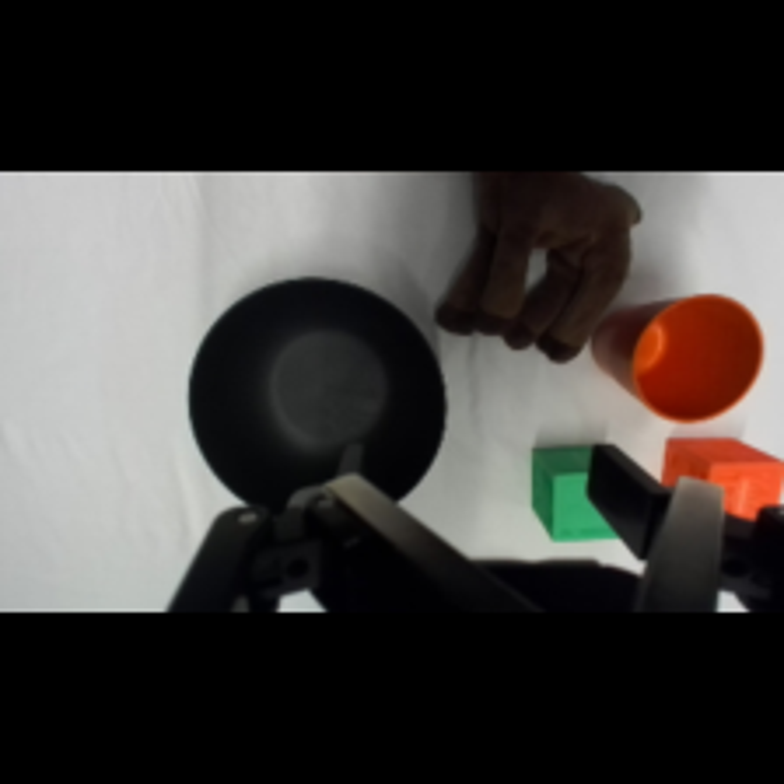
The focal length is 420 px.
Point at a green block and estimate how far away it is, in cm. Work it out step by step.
Location: (565, 491)
Edge pixels: (553, 450), (581, 541)
Size in pixels = √((581 − 553)² + (541 − 450)²) = 95 px
True size ≈ 7.0 cm
Depth = focal length × true size / size in pixels = 420 × 7.0 / 95 = 30.9 cm
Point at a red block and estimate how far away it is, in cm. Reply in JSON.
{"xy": [726, 474], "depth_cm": 30.5}
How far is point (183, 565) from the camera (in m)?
0.39
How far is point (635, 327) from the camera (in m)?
0.27
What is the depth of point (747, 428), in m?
0.35
